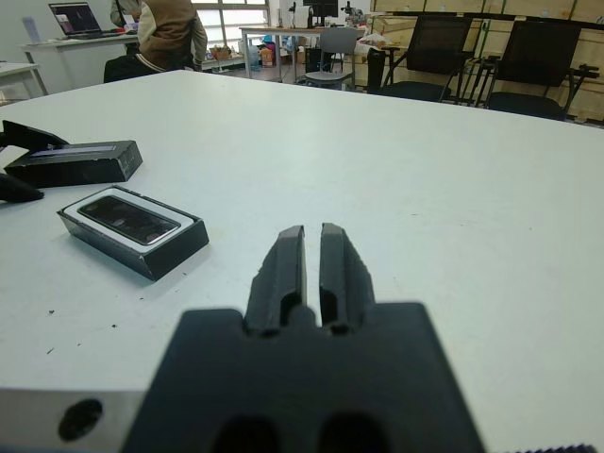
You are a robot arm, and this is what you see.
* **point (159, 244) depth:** 183 millimetres
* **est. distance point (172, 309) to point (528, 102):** 2777 millimetres
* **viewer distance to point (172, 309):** 169 millimetres
